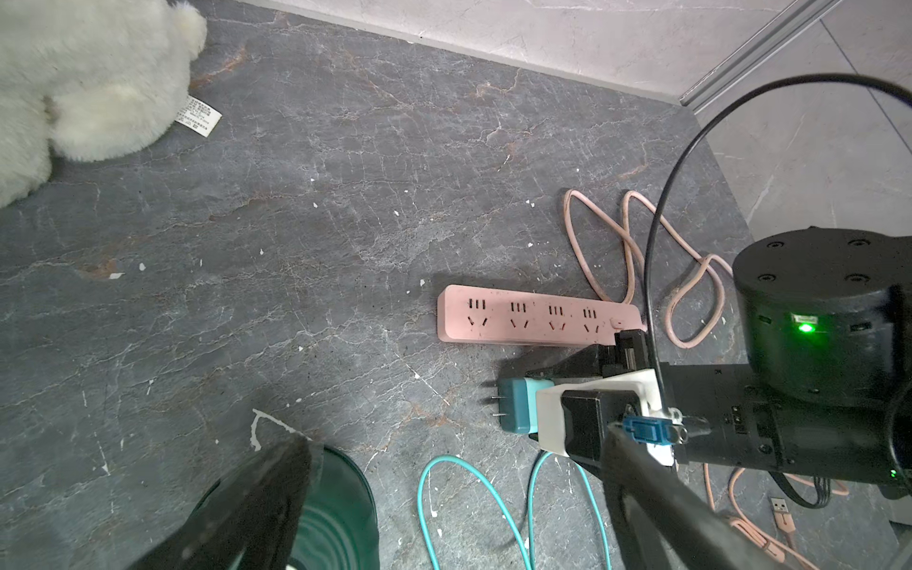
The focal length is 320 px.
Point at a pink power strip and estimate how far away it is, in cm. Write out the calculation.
Pixel: (482, 315)
Opposite edges: (538, 344), (540, 294)
Apparent size = √((540 − 538)² + (344 − 294)²) = 50 px
Real size ≈ 4.5 cm
Depth = focal length × real size / apparent size = 320 × 4.5 / 50 = 28.8 cm
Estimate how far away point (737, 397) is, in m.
0.177
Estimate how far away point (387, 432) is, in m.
0.246
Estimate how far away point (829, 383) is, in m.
0.148
